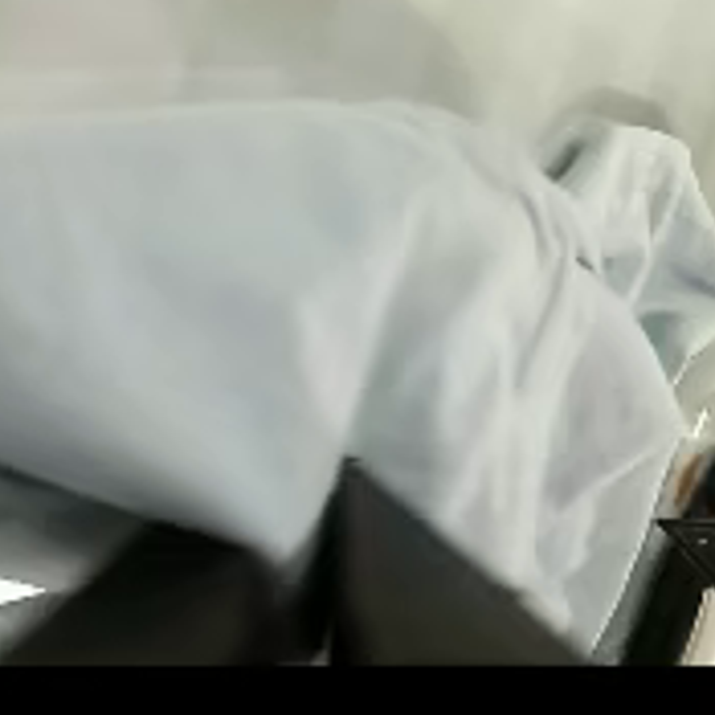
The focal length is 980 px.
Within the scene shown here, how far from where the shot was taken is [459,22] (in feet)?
0.83

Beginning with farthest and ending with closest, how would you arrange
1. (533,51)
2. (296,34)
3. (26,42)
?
(533,51), (296,34), (26,42)

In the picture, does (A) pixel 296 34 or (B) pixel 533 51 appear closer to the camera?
(A) pixel 296 34

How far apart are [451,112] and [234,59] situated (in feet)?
0.29

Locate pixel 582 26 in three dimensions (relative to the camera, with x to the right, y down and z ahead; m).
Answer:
(0.070, -0.104, 0.309)

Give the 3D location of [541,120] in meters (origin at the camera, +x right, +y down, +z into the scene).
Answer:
(0.058, -0.075, 0.311)

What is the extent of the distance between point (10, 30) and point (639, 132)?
0.27 meters

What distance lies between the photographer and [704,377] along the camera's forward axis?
0.61 meters

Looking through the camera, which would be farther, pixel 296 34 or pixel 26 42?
pixel 296 34

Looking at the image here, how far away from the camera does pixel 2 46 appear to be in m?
0.15

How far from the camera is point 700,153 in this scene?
449 mm

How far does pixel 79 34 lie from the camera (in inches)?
6.35

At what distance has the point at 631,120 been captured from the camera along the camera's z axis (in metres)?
0.37

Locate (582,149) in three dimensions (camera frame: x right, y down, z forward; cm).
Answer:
(7.7, -7.2, 34.1)

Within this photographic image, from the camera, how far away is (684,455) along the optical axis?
64.1cm

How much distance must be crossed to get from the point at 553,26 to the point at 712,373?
0.38 meters

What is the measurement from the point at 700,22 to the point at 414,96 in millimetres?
196

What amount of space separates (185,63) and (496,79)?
4.80 inches

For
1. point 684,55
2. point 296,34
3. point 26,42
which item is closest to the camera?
point 26,42

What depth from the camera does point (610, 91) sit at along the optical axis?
1.133 ft

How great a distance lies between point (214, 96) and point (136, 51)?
2.2 centimetres

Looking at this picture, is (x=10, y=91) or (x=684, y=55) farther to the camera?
(x=684, y=55)

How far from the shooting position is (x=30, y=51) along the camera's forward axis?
0.15m
